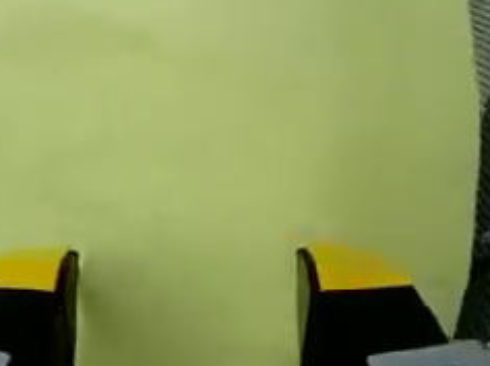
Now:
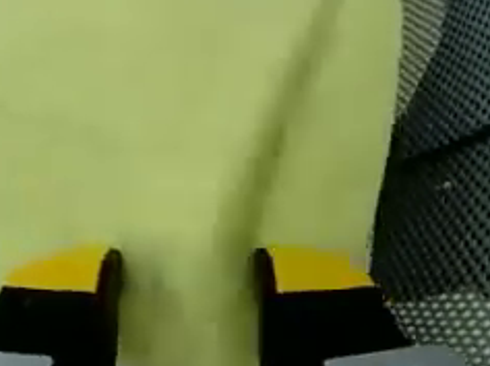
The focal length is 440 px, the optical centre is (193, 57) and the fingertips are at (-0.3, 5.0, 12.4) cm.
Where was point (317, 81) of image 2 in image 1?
[384, 147]
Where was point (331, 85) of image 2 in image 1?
[400, 151]
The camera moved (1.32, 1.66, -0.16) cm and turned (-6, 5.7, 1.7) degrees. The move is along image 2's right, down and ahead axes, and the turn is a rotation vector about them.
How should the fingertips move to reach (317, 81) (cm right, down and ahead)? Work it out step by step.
In image 1: (384, 147)
Lens distortion: too large to triangulate
Depth by eye ≈ 14.8 cm
Right of the camera = (x − centre x) × depth ÷ focal length = (317 − 193) × 14.8 ÷ 440 = 4.2 cm
Down from the camera = (y − centre y) × depth ÷ focal length = (81 − 57) × 14.8 ÷ 440 = 0.8 cm
From the fingertips = (right, down, depth) − fingertips = (4.2, 0.8, 14.8) − (-0.3, 5.0, 12.4) = (4.5, -4.2, 2.4) cm
Between the fingers? no
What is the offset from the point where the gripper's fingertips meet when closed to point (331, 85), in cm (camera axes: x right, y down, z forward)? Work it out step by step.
In image 1: (400, 151)
Lens distortion: too large to triangulate
Depth by eye ≈ 14.7 cm
Right of the camera ≈ 4.8 cm
Down from the camera ≈ 1.0 cm
From the fingertips = (right, down, depth) − fingertips = (4.8, 1.0, 14.7) − (-0.3, 5.0, 12.4) = (5.1, -4.0, 2.3) cm
Between the fingers? no
